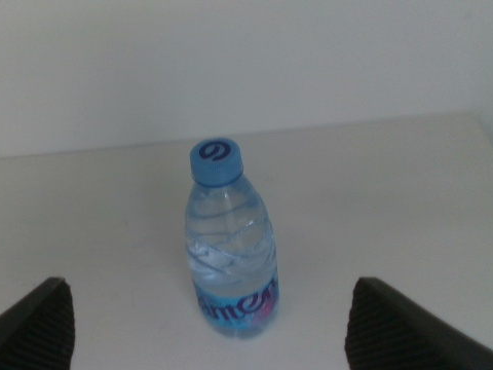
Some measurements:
Depth of the bottle from the viewer?
1. 29.2 centimeters 2. 112.0 centimeters 3. 57.1 centimeters 4. 219.3 centimeters

1. 29.2 centimeters

What width must the gripper clear to close on the bottle?
1. 3.7 centimeters 2. 6.0 centimeters

2. 6.0 centimeters

